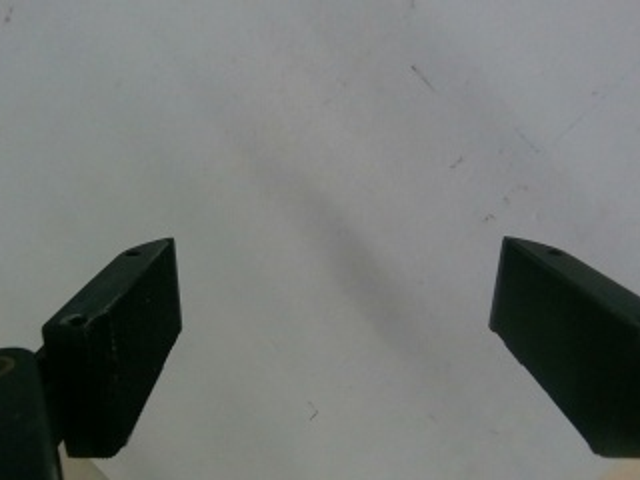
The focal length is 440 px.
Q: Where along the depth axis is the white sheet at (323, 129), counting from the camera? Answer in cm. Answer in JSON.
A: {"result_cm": 19.2}
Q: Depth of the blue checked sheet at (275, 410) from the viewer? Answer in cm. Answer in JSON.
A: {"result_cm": null}
